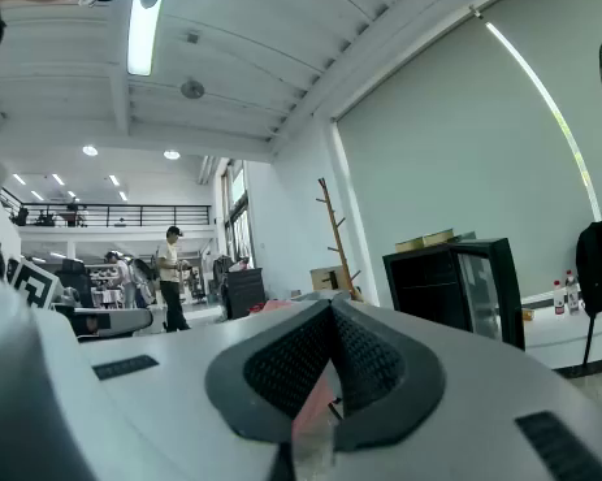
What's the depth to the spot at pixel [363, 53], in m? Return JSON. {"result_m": 1.188}
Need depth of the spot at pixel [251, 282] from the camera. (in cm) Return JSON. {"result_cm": 259.7}
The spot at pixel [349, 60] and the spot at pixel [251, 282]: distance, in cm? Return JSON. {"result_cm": 273.4}
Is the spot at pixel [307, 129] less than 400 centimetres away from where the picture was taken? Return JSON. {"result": true}
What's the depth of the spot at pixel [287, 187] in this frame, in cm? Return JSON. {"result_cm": 250.1}
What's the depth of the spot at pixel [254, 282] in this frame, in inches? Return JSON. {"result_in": 103.1}
